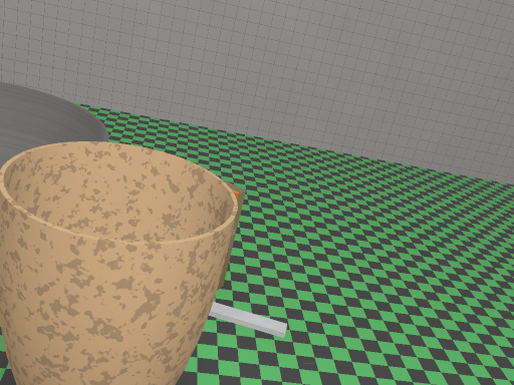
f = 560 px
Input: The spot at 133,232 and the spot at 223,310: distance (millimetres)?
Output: About 96 mm
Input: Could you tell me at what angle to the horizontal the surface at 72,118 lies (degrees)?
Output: About 83°
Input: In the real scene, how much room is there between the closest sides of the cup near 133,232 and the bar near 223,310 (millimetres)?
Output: About 55 mm
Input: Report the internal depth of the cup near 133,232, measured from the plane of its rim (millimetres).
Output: About 109 mm
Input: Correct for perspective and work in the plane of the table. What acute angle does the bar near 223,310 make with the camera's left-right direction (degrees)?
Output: About 10°
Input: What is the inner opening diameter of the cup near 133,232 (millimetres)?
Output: About 93 mm
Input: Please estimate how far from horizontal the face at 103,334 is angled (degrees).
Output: About 87°
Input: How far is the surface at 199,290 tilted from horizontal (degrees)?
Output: About 89°
